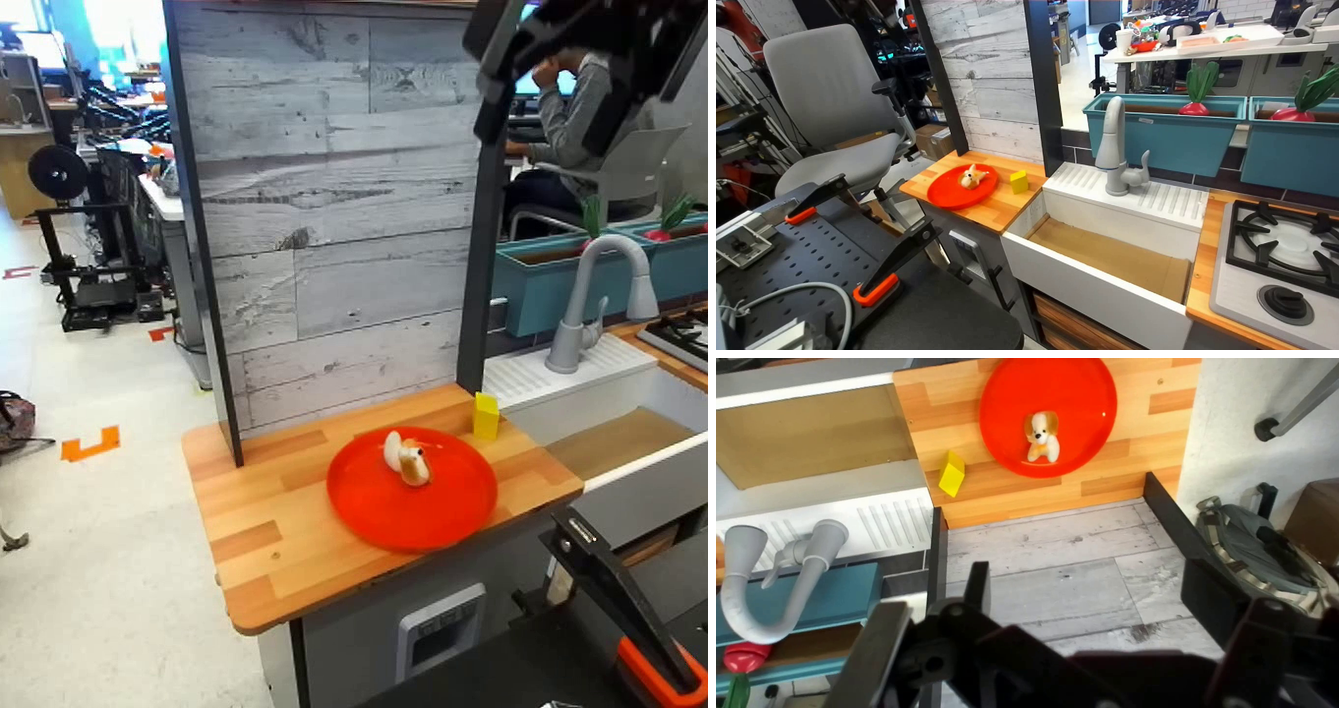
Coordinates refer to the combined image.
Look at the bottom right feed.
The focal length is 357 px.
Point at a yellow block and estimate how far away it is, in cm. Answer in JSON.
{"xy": [951, 475], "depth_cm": 48.6}
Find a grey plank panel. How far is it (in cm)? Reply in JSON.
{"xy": [1066, 586], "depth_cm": 46.2}
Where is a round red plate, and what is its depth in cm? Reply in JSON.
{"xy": [1083, 402], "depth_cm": 47.7}
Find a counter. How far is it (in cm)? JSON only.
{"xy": [1002, 491], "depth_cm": 54.9}
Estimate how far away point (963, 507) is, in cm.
56.1
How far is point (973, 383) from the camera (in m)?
0.45
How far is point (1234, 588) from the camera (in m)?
0.13
